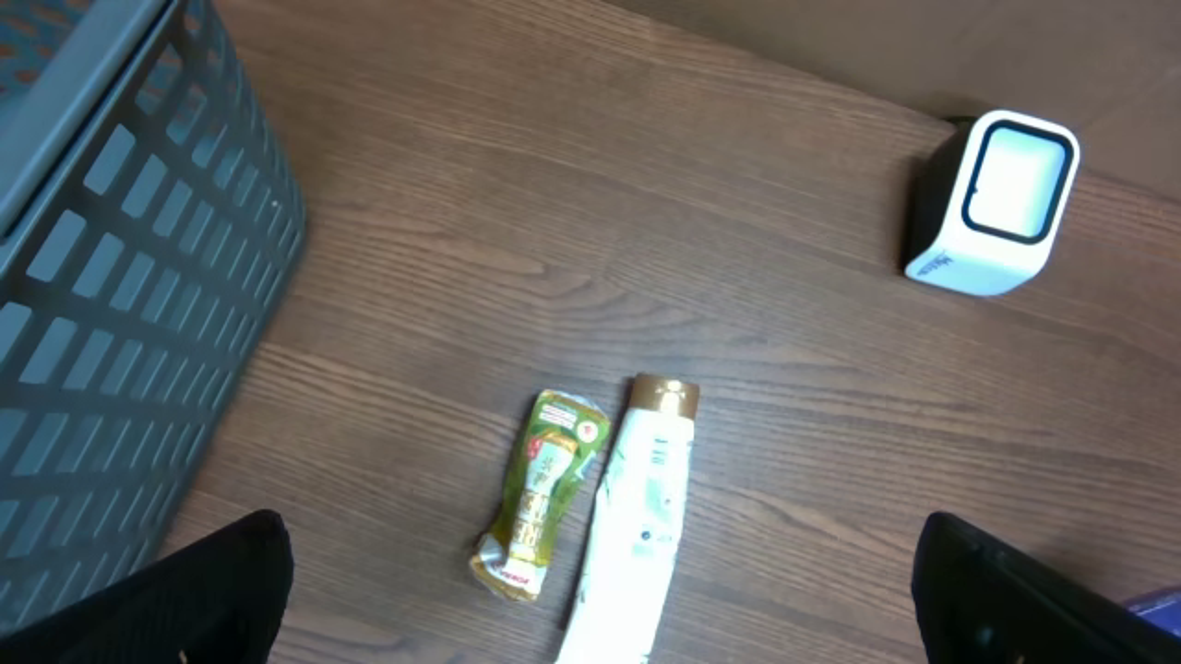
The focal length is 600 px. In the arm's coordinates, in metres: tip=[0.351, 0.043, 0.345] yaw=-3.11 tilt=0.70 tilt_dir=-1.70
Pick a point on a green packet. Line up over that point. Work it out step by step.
Green packet: pixel (541, 489)
Where the gripper would land: (526, 495)
Offset right in the picture: about 0.010 m
Offset up in the picture: about 0.003 m
Picture right, in the arm's axes = (cos(yaw), sin(yaw)) = (cos(-3.11), sin(-3.11)) = (-1.000, -0.032)
Picture up, in the arm's axes = (-sin(yaw), cos(yaw)) = (0.032, -1.000)
Move = offset right * picture right + offset up * picture up = 0.010 * (-1.000, -0.032) + 0.003 * (0.032, -1.000) = (-0.010, -0.003) m
Goal = tip + move = (0.351, 0.043) + (-0.010, -0.003) = (0.341, 0.040) m
Length of the move = sqrt((-0.010)^2 + (-0.003)^2) = 0.010 m
Lined up to begin with (within 0.02 m)? 0.010 < 0.02, so yes
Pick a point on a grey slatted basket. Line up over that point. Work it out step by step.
Grey slatted basket: pixel (111, 277)
Where the gripper would land: (526, 495)
Offset right in the picture: about -0.175 m
Offset up in the picture: about 0.088 m
Picture right, in the arm's axes = (cos(yaw), sin(yaw)) = (cos(-3.11), sin(-3.11)) = (-1.000, -0.032)
Picture up, in the arm's axes = (-sin(yaw), cos(yaw)) = (0.032, -1.000)
Move = offset right * picture right + offset up * picture up = -0.175 * (-1.000, -0.032) + 0.088 * (0.032, -1.000) = (0.178, -0.082) m
Goal = tip + move = (0.351, 0.043) + (0.178, -0.082) = (0.529, -0.039) m
Length of the move = sqrt(0.178^2 + (-0.082)^2) = 0.196 m
Lined up to begin with (within 0.02 m)? 0.196 >= 0.02, so no
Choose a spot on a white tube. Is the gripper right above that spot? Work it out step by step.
White tube: pixel (630, 535)
Where the gripper would land: (526, 495)
Offset right in the picture: about 0.071 m
Offset up in the picture: about -0.027 m
Picture right, in the arm's axes = (cos(yaw), sin(yaw)) = (cos(-3.11), sin(-3.11)) = (-1.000, -0.032)
Picture up, in the arm's axes = (-sin(yaw), cos(yaw)) = (0.032, -1.000)
Move = offset right * picture right + offset up * picture up = 0.071 * (-1.000, -0.032) + (-0.027) * (0.032, -1.000) = (-0.072, 0.025) m
Goal = tip + move = (0.351, 0.043) + (-0.072, 0.025) = (0.279, 0.068) m
Length of the move = sqrt((-0.072)^2 + 0.025^2) = 0.076 m
Lined up (within 0.02 m)? 0.076 >= 0.02, so no
